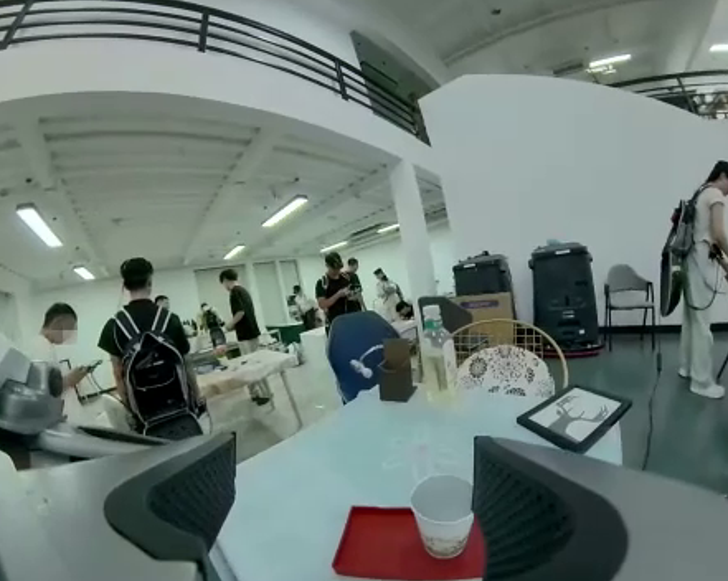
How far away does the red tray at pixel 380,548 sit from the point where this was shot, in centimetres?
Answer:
21.4
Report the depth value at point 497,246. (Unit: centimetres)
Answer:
283.9
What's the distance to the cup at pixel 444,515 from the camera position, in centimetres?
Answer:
21.8
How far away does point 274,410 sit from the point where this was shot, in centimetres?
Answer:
254.9
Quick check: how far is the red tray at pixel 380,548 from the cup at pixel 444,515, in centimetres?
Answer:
9.2
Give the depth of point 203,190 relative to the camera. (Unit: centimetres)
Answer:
278.0
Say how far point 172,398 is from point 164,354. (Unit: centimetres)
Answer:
25.5
